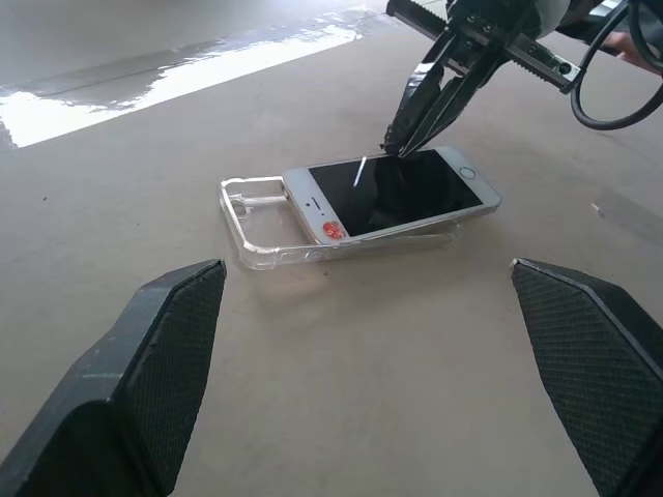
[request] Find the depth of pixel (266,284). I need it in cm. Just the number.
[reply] 18.1
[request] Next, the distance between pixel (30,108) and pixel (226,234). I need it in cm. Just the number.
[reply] 14.6
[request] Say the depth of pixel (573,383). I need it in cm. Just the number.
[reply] 7.7
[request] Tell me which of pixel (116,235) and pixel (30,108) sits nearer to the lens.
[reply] pixel (116,235)
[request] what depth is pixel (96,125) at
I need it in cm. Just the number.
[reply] 23.0
